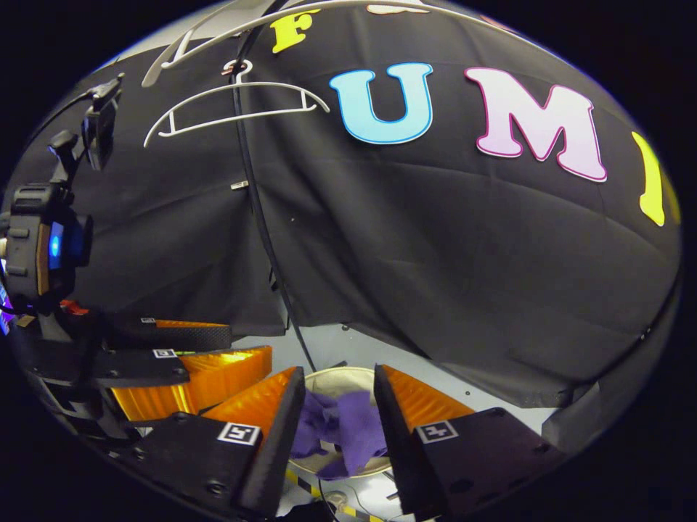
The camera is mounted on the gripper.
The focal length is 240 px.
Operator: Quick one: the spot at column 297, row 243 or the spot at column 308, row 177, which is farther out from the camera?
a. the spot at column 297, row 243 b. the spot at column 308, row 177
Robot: a. the spot at column 297, row 243
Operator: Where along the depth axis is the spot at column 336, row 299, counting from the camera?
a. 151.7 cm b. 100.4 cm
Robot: b. 100.4 cm
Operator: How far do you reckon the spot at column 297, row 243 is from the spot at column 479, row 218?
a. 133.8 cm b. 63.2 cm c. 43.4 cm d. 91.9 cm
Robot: b. 63.2 cm
